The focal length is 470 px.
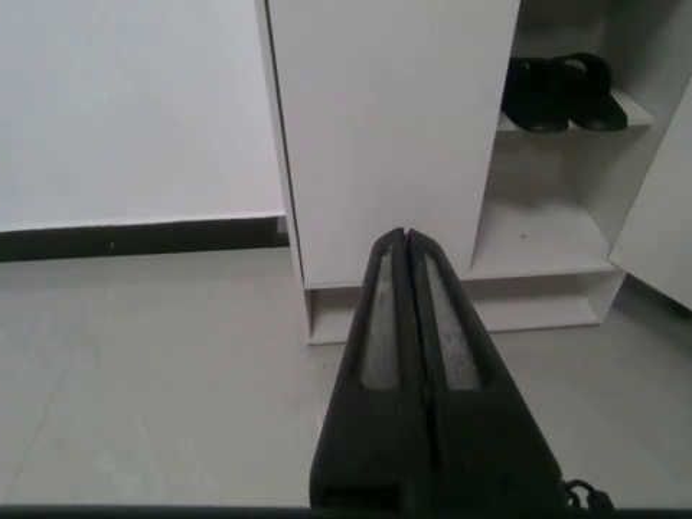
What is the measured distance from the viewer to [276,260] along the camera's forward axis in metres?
1.054

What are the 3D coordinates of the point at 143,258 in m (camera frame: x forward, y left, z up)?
(1.071, 0.453, 0.002)

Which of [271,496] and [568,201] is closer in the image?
[271,496]

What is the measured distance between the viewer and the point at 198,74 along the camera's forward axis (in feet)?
2.782

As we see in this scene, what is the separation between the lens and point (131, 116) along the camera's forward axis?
89.2 cm

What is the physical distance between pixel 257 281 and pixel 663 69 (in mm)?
811

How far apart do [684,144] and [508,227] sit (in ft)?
1.040

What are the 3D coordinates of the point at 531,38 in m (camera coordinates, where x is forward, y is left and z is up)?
(0.842, -0.335, 0.402)

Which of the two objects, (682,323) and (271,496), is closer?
(271,496)

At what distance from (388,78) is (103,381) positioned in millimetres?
721

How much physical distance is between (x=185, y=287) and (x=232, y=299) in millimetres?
111

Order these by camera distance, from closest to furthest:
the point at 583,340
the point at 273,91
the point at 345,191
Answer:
the point at 273,91 < the point at 345,191 < the point at 583,340

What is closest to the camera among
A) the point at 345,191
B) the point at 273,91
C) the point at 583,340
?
the point at 273,91

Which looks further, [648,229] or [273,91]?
[648,229]

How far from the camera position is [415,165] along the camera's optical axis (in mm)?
645

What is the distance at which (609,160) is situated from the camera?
83.5 centimetres

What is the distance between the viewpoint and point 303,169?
2.074 ft

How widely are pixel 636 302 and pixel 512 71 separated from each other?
549 millimetres

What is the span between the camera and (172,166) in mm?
963

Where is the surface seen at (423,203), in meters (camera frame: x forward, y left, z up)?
(0.688, -0.112, 0.081)

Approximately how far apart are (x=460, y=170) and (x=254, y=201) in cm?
51.2

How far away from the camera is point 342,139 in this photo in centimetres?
60.9

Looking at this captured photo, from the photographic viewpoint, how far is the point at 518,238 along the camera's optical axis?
869 mm
